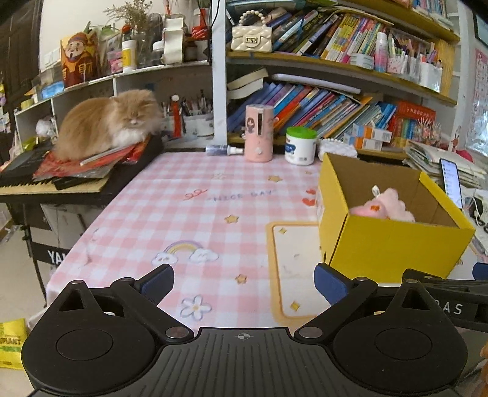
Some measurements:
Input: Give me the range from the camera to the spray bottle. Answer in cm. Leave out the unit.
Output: 68.2
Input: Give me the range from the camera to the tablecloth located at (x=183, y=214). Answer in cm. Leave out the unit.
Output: 43.5
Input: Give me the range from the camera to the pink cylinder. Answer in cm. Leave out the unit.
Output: 60.5
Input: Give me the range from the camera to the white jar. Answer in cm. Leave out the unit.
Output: 60.9
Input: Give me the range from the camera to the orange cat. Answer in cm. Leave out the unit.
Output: 56.4
